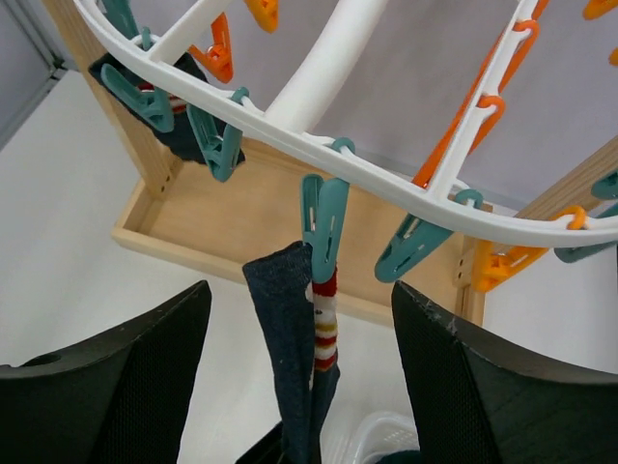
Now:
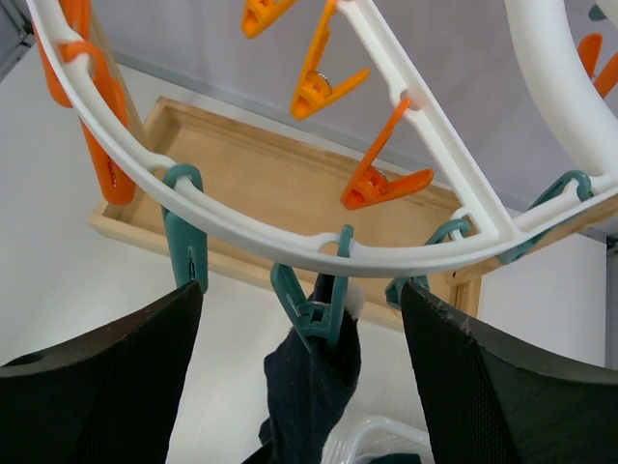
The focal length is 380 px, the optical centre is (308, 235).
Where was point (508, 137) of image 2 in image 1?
[507, 140]
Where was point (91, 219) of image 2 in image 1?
[112, 232]
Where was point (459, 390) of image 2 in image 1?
on the gripper
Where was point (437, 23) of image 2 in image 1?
[428, 36]
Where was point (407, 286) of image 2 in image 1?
on the gripper
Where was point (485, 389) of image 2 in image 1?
on the gripper
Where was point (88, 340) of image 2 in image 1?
on the gripper
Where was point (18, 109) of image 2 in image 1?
[48, 136]
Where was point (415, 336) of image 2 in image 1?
on the gripper
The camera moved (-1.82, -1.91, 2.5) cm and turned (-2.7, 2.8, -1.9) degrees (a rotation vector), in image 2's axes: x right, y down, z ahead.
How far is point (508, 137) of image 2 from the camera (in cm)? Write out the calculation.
Match in image 1: (507, 140)
Lens distortion: small
Corrected for the turn = (507, 140) rotated by (2.7, -2.8, 1.9) degrees = (489, 130)
Parallax in x = 489 − 508 = -19 px
Pixels from centre = 489 − 308 = 181 px
Depth = (focal length × move right − pixels from centre × move ahead) / parallax = (380 × (-1.82) − 181 × 2.5) / (-19) = (-691.6 − 452.5) / (-19) = -1144.1 / (-19) = 60.2 cm
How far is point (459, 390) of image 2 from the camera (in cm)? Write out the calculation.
Match in image 1: it moves with the camera, so can't triangulate
Estimated depth ≈ 9.2 cm
